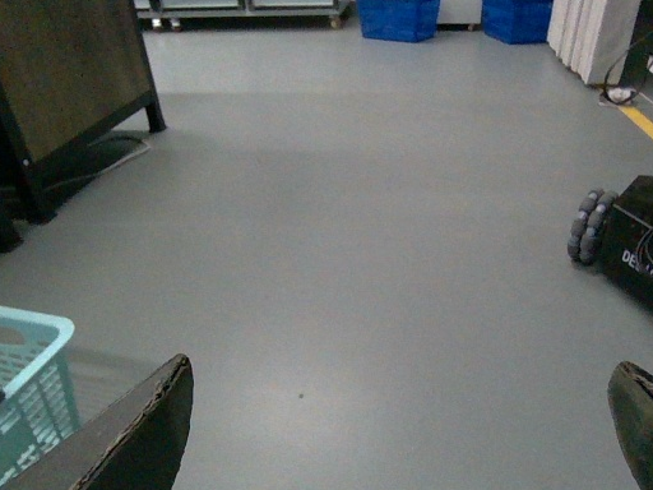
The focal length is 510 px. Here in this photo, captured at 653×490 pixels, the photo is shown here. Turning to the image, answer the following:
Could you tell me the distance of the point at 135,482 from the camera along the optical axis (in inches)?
3.10

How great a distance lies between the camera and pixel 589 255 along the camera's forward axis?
959 millimetres

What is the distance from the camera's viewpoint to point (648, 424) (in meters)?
0.082

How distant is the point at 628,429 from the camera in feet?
0.287

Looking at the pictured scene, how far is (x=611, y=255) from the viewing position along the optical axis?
89.8 centimetres

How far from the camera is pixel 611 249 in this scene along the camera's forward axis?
896 millimetres

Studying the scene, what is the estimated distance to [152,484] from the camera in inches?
3.27

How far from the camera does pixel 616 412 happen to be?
0.303 feet

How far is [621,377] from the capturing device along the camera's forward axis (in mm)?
91
